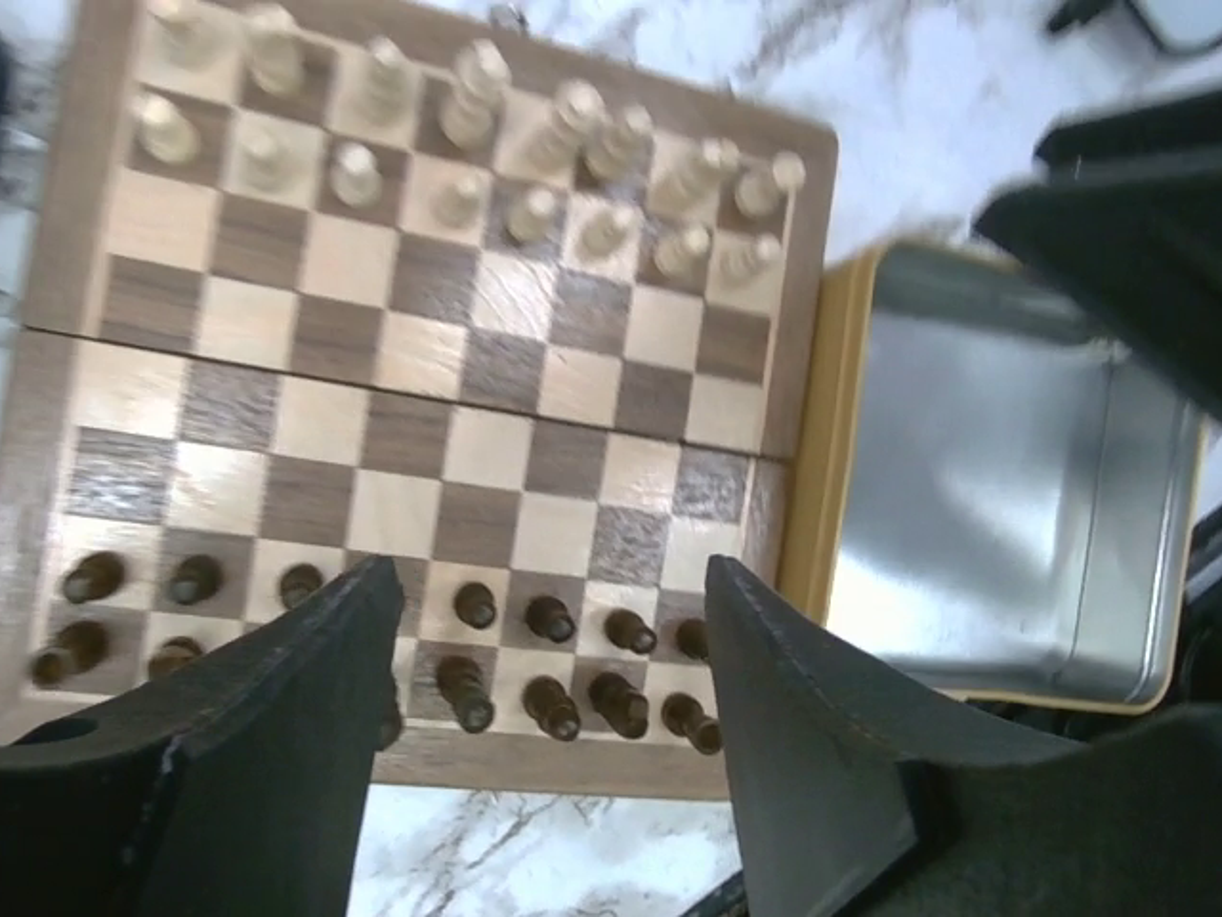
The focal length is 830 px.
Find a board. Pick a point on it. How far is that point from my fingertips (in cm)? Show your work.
Where the fingertips would meet: pixel (549, 573), depth ≈ 14.9 cm
Board: pixel (287, 281), depth ≈ 29.1 cm
Ahead = object depth - fingertip depth = 29.1 - 14.9 = 14.2 cm
Right of the fingertips ≈ -10.0 cm
Down from the fingertips ≈ -8.5 cm
Distance = √(ahead² + right² + down²) = √(14.2² + (-10.0)² + (-8.5)²) = 19.3 cm
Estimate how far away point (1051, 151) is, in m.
0.261
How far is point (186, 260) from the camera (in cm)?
28.2
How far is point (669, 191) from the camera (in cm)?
32.9
